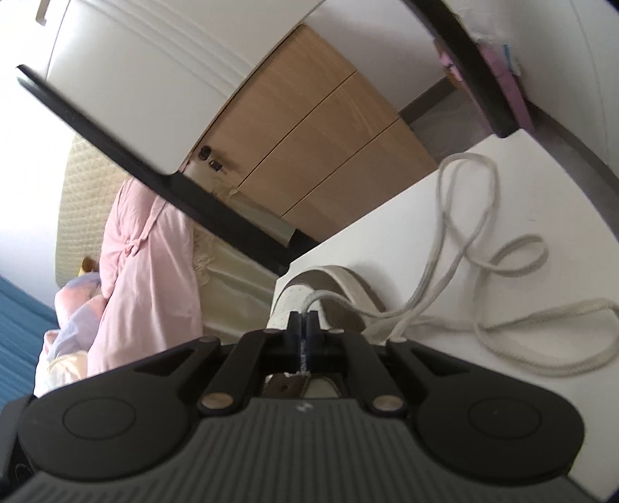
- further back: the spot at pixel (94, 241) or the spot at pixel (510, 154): spot at pixel (94, 241)
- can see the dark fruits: no
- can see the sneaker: yes
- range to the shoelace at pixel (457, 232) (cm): 19.7
